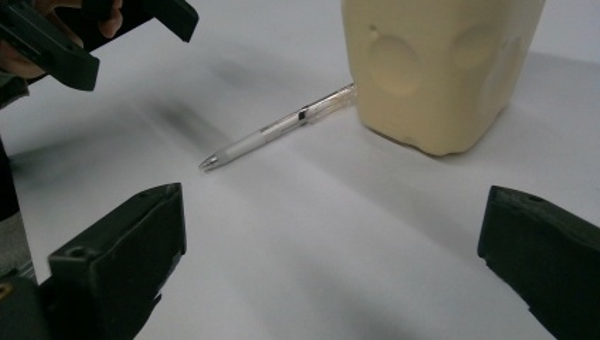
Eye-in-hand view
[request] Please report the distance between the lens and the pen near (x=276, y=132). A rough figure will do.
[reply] 0.24m.
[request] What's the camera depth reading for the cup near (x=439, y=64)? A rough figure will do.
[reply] 0.14m.
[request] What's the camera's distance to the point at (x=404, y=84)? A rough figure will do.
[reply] 0.16m.
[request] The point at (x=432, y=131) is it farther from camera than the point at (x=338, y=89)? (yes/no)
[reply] No.
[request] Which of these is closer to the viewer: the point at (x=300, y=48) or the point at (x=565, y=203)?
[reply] The point at (x=565, y=203).
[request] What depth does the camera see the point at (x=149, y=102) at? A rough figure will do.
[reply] 0.33m.
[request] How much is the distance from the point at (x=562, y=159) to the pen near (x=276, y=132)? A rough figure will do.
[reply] 0.18m.
